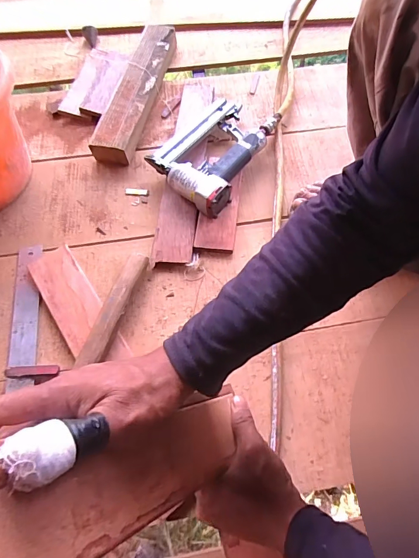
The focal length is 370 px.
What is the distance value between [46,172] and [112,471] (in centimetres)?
59.4

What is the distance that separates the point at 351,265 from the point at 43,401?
0.251m

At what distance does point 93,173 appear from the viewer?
70.2 cm

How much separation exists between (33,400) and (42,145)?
623 mm

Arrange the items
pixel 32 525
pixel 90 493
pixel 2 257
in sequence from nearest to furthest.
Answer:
1. pixel 32 525
2. pixel 90 493
3. pixel 2 257

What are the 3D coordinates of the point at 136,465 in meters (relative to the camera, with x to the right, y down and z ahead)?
(-0.050, 0.130, 0.296)

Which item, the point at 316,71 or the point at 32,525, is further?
the point at 316,71

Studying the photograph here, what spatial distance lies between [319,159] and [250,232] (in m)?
0.210

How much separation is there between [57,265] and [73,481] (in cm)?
42.2

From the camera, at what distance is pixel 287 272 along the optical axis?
12.33 inches

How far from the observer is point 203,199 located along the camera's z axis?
59.1 cm

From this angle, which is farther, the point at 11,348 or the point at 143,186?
the point at 143,186

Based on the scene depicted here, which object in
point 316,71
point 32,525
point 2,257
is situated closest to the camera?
point 32,525

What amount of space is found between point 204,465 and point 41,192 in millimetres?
553

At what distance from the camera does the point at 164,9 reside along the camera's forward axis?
1061mm

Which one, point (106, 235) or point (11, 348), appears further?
point (106, 235)

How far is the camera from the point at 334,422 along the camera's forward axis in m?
0.508

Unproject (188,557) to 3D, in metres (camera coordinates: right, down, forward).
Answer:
(-0.020, 0.310, 0.480)

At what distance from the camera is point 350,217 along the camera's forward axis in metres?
0.296

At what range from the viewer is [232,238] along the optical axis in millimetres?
611

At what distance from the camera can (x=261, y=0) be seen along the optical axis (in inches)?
44.73

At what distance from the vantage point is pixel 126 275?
578mm

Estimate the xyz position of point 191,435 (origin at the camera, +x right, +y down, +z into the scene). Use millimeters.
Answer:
(-14, 140, 370)
